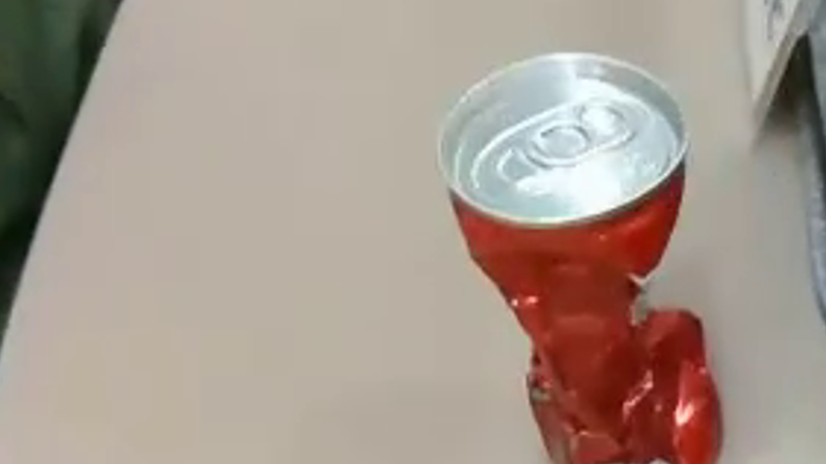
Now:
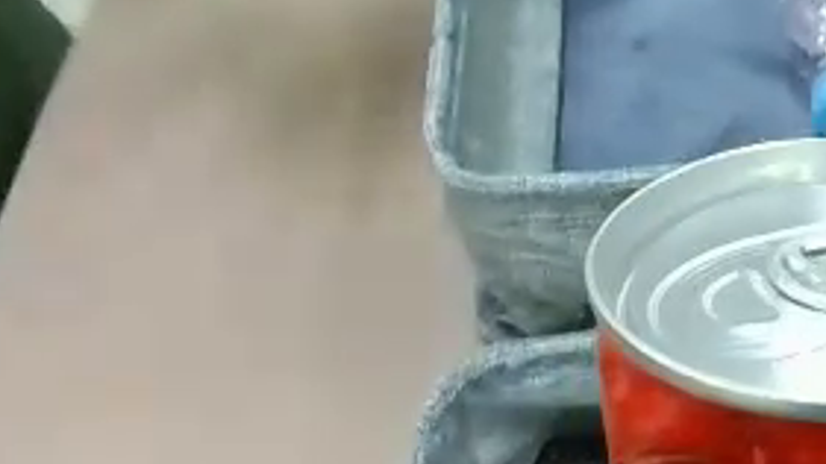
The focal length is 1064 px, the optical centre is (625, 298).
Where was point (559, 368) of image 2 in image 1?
out of view
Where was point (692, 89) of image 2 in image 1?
out of view
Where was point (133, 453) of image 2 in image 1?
out of view
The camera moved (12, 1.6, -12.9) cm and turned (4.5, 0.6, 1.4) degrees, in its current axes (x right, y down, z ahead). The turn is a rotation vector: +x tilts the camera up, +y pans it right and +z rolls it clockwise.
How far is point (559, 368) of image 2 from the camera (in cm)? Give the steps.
Same point in image 1: out of view, so can't triangulate
Depth by eye ≈ 33.8 cm
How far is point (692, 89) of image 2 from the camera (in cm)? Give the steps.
Same point in image 1: out of view, so can't triangulate
Depth by eye ≈ 48.8 cm
